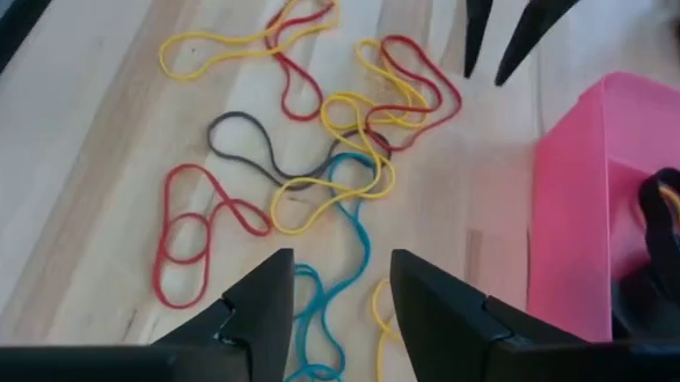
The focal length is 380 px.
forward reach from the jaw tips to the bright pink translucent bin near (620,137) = 17.3 cm
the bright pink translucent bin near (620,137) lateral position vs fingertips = Right: 20.7 cm
